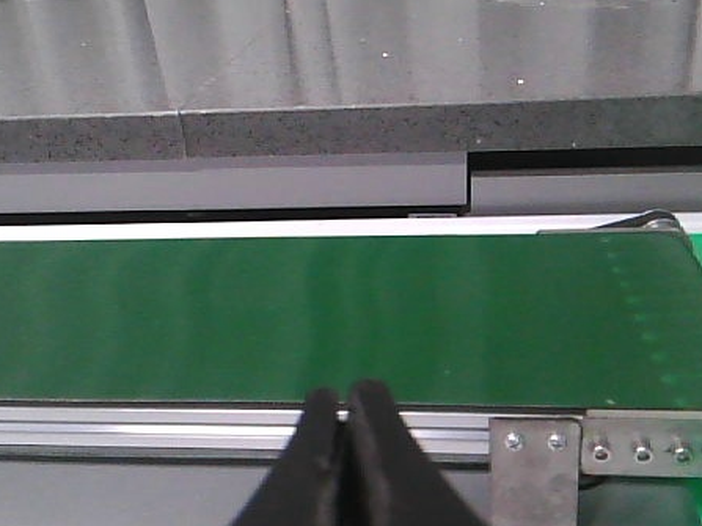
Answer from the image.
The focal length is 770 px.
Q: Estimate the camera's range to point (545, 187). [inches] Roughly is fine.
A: 23 inches or so.
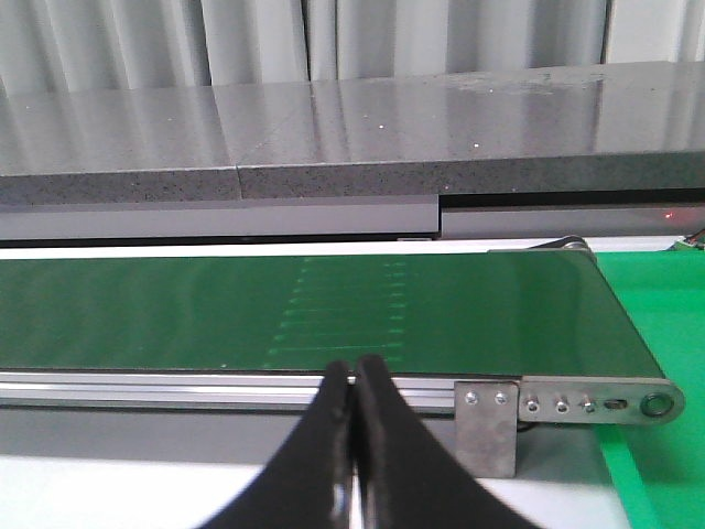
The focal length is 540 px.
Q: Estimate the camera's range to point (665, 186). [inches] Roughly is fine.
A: 21 inches or so.
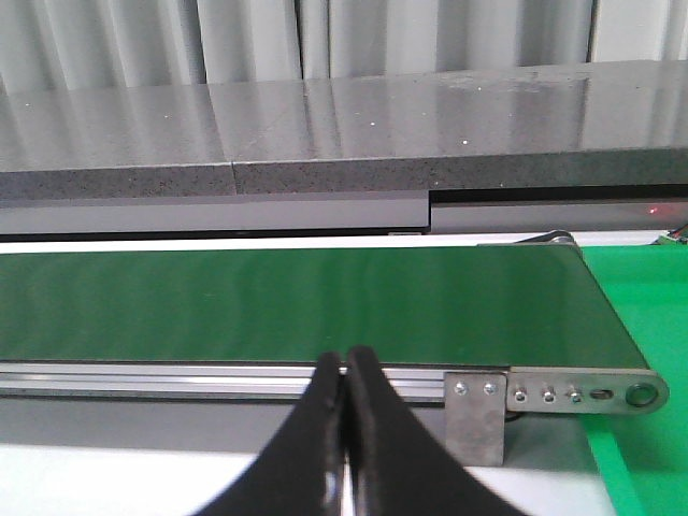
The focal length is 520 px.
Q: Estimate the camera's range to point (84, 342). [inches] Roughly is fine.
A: 13 inches or so.
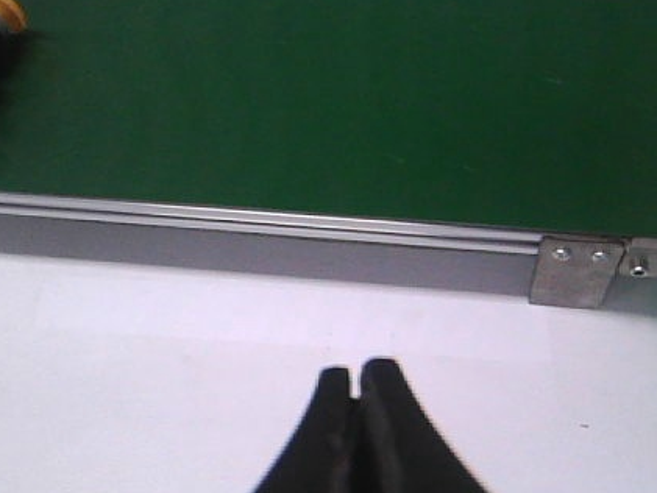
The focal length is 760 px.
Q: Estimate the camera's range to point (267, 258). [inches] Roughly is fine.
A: 15 inches or so.
